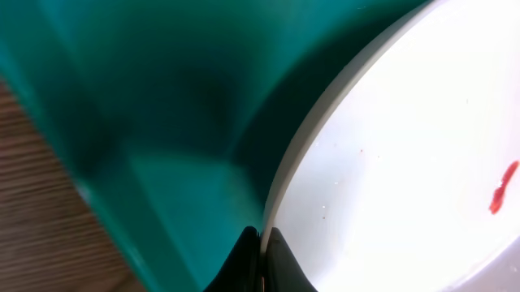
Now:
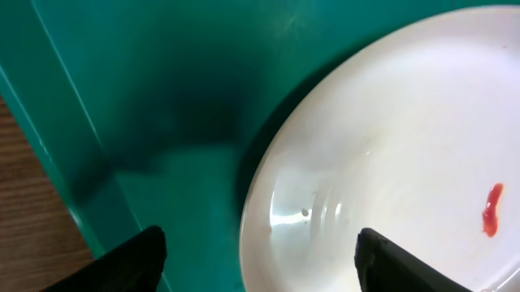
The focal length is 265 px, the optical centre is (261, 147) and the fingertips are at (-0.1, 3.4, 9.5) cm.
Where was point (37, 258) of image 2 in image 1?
[37, 224]
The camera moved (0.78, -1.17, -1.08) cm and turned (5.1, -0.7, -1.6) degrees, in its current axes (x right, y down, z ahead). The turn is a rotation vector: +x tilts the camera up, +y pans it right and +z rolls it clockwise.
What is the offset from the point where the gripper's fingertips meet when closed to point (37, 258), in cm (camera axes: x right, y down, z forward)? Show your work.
Same point in image 1: (37, 224)
Lens distortion: small
Without the rotation = (37, 224) rotated by (-5.1, 0.7, 1.6) degrees = (34, 243)
Parallax in y = 243 − 258 = -15 px
Pixels from centre = 243 − 147 = 96 px
Depth = (focal length × move down − pixels from centre × move ahead) / parallax = (265 × (-1.17) − 96 × (-1.08)) / (-15) = (-310.05 − (-103.68)) / (-15) = -206.37 / (-15) = 13.8 cm
Right of the camera = (x − centre x) × depth / focal length = (37 − 261) × 13.8 / 265 = -11.7 cm
Down from the camera = (y − centre y) × depth / focal length = (258 − 147) × 13.8 / 265 = 5.8 cm
Offset = (right, down, depth) − fingertips = (-11.7, 5.8, 13.8) − (-0.1, 3.4, 9.5) = (-11.6, 2.4, 4.3) cm
Would closing now pinch that exact spot? no
